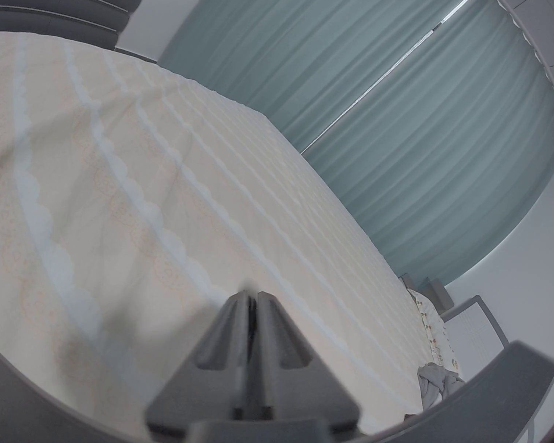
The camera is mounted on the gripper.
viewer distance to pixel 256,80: 1.13 metres
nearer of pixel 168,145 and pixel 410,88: Pixel 168,145
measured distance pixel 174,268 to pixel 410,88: 1.53 metres
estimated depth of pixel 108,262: 0.09 metres
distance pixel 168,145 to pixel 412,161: 1.43 metres
